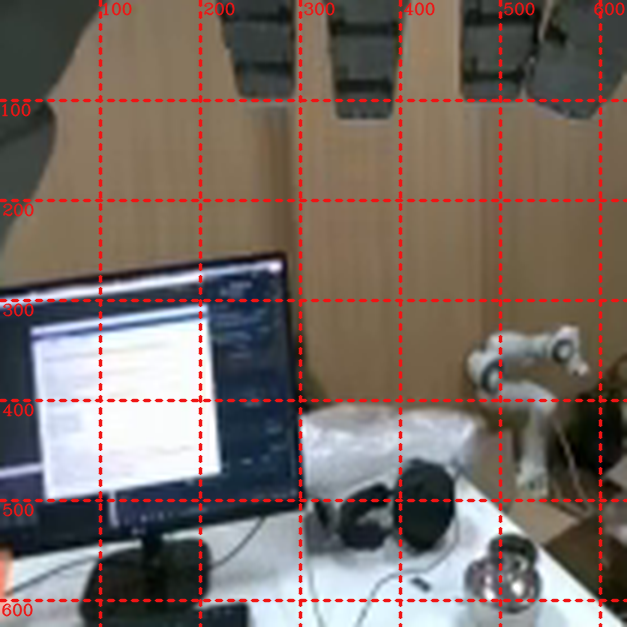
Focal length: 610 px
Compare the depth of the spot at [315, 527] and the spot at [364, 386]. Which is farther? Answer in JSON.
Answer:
{"answer": "spot at [364, 386]"}
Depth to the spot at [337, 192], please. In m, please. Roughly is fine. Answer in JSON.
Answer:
{"answer_m": 2.6}
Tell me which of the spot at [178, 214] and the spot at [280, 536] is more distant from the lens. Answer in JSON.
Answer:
{"answer": "spot at [178, 214]"}
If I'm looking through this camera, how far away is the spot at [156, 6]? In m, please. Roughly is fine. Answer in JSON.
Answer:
{"answer_m": 2.6}
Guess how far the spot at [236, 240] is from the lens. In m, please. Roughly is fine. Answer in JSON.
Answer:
{"answer_m": 2.8}
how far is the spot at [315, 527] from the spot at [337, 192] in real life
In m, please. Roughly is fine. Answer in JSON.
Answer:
{"answer_m": 1.7}
